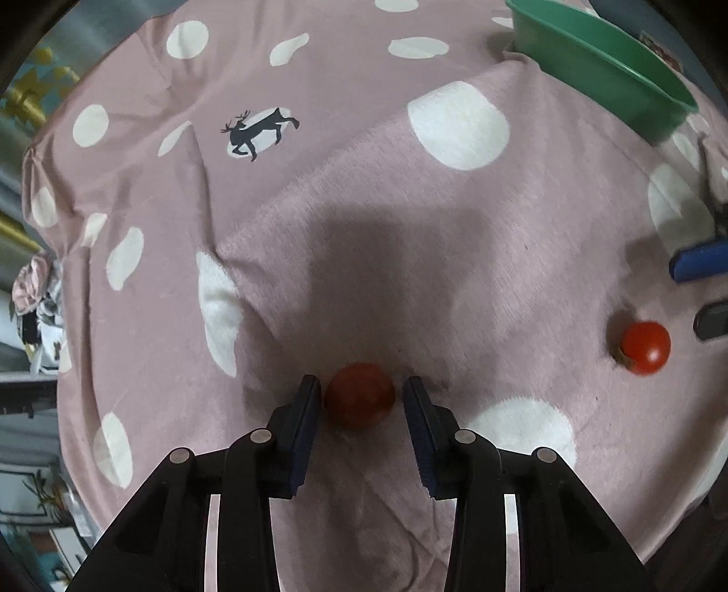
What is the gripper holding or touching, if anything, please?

A round red object, likely a tomato.

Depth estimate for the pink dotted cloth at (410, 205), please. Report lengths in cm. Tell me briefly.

About 14.1 cm.

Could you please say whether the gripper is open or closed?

It's partly open.

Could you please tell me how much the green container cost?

I'm sorry, but the price of the green container can't be told from this photo.

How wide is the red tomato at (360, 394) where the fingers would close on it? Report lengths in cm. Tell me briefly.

About 3.0 cm, judging by the image.

